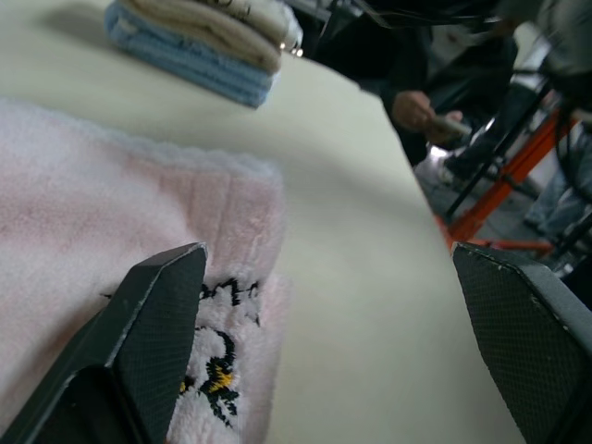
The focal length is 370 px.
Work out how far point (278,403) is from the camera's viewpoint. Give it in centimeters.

11.6 cm

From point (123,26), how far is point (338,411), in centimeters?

34.0 cm

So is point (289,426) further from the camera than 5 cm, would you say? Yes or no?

Yes

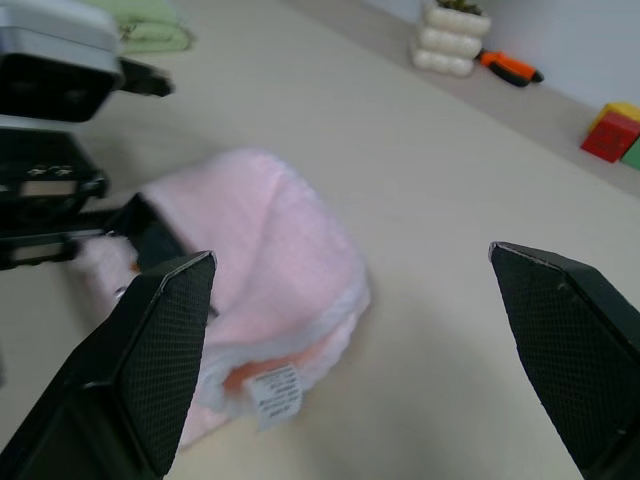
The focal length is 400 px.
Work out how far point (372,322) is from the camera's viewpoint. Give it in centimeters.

22.1 cm

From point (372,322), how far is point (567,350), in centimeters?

15.3 cm

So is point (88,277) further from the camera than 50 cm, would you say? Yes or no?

No

